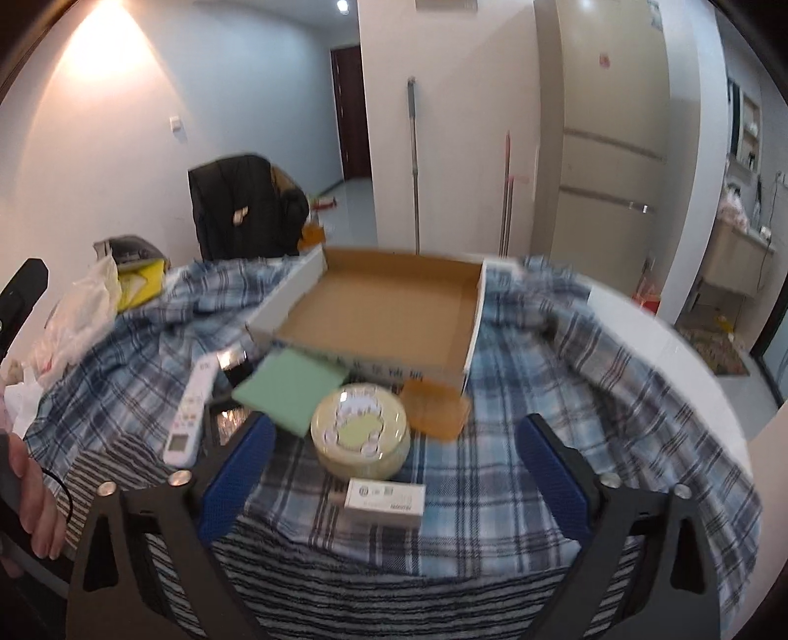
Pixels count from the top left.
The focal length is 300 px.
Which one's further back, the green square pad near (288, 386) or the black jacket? black jacket
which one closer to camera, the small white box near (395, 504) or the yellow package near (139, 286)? small white box
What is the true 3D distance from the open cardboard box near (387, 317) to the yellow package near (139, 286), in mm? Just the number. 505
